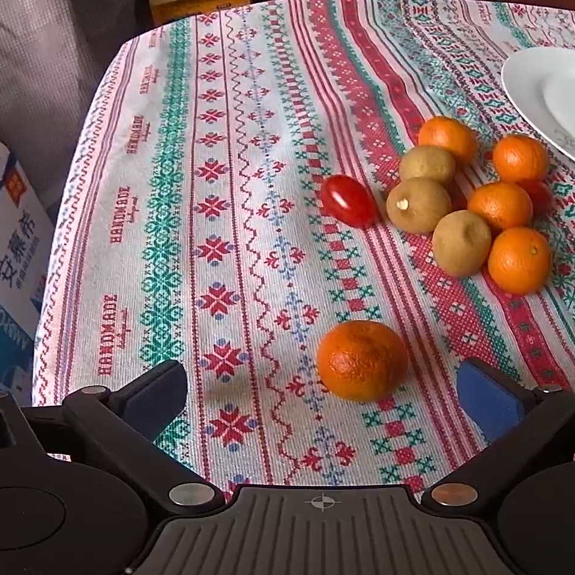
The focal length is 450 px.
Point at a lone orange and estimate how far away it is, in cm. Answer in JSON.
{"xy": [362, 359], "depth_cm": 14.2}
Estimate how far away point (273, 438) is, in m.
0.148
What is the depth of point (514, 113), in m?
0.282
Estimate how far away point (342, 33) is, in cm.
34.9
